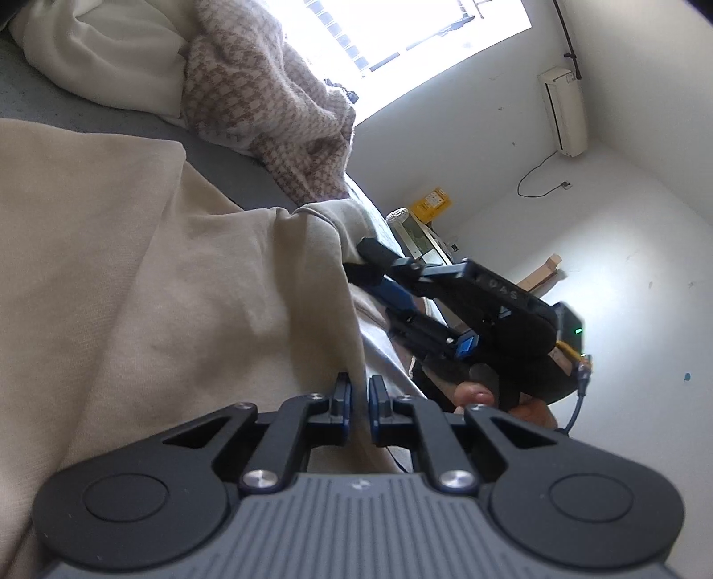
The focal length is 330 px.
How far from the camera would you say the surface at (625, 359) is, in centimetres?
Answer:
It's roughly 150 cm from the lens.
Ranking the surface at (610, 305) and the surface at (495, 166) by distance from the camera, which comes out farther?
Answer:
The surface at (495, 166).
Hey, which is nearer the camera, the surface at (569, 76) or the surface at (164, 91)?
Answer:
The surface at (164, 91) sits closer.
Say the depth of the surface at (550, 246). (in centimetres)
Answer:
Around 210 cm.
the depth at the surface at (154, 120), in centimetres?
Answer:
18 cm, roughly.
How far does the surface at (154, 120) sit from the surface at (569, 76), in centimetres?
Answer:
Around 277 cm.
